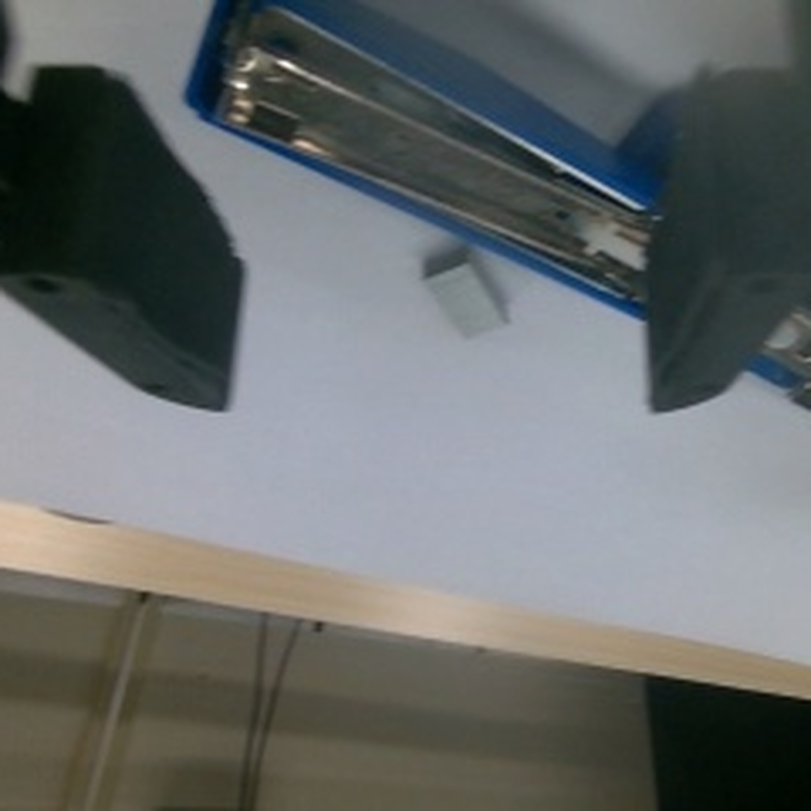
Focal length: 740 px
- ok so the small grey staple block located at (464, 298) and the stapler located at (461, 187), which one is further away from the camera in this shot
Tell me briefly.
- The small grey staple block is further away.
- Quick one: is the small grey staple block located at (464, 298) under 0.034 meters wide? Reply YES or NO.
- YES.
